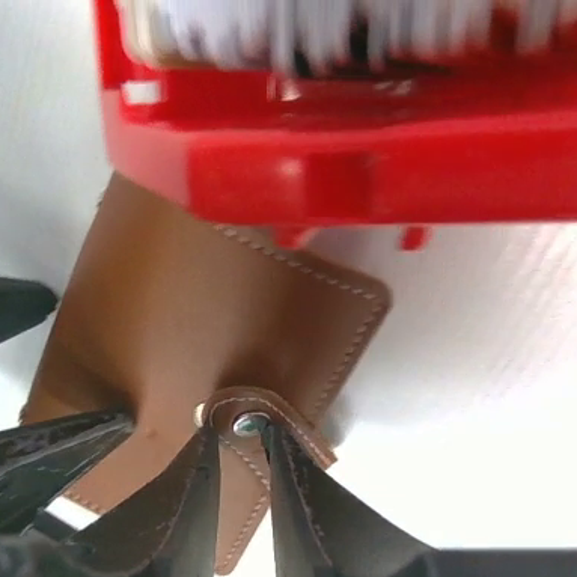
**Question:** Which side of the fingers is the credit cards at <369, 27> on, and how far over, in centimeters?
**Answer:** 1.7 centimeters to the right

